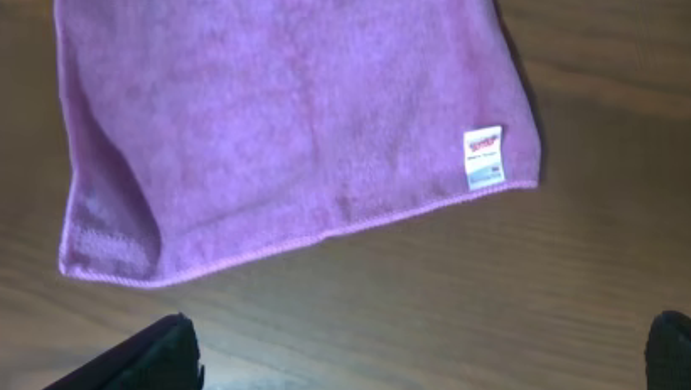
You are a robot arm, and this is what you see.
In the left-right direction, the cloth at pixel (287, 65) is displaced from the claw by 80 mm to the left.
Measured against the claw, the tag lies right.
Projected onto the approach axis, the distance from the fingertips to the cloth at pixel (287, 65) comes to 255 mm.
